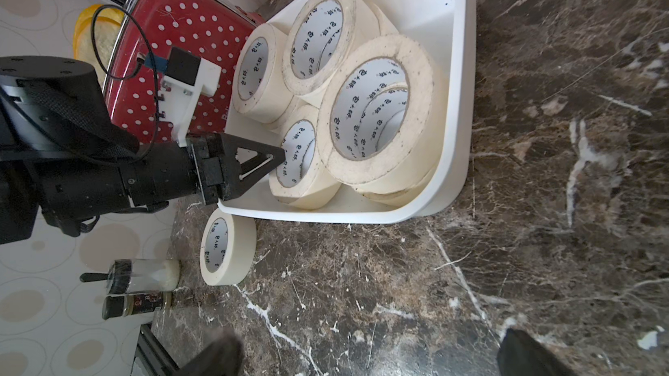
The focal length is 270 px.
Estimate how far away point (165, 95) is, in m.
0.29
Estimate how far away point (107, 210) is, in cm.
25.1
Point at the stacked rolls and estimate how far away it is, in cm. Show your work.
Location: (418, 75)
Edge pixels: (378, 197), (382, 35)
Span in pixels = √((382 − 378)² + (197 − 35)²) = 162 px
Real span ≈ 12.1 cm
Depth = focal length × real span / span in pixels = 270 × 12.1 / 162 = 20.2 cm
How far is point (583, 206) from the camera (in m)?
0.18
